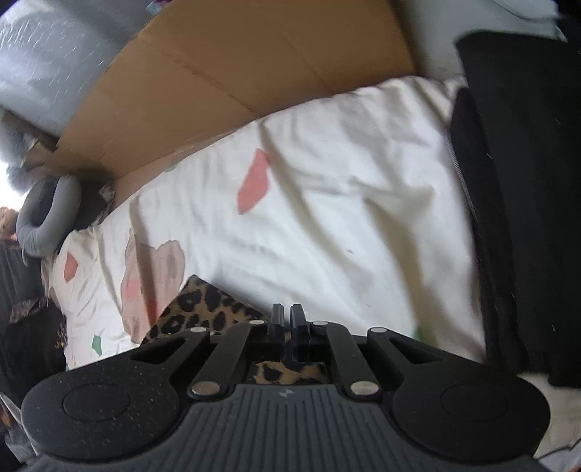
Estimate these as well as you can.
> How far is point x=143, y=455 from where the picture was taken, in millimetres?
approx. 33 millimetres
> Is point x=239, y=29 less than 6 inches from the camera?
no
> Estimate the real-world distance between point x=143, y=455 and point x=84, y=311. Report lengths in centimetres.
approx. 59.2 centimetres
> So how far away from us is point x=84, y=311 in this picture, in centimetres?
approx. 44.3 centimetres
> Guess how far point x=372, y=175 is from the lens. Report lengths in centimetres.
approx. 21.2 centimetres
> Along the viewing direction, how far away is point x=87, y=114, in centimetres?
approx. 33.9 centimetres
